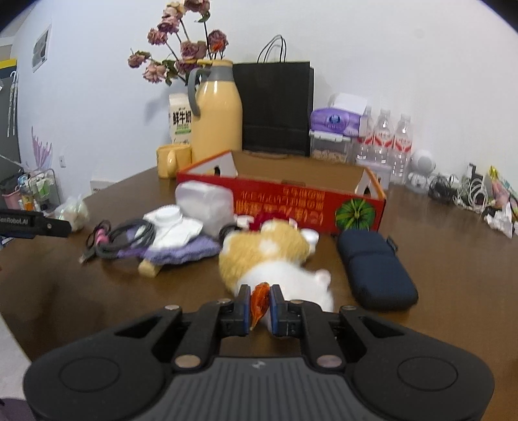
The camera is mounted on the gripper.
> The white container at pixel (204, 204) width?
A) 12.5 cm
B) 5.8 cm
B
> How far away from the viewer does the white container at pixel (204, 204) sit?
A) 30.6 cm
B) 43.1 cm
A
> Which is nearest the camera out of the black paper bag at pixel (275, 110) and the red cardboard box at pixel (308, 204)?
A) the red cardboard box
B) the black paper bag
A
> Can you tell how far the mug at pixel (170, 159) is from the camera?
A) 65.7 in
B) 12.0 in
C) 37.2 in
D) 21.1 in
D
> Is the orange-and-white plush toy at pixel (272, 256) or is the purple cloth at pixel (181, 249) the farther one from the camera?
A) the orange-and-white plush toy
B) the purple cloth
B
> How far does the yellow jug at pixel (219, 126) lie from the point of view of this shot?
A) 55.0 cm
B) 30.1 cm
A
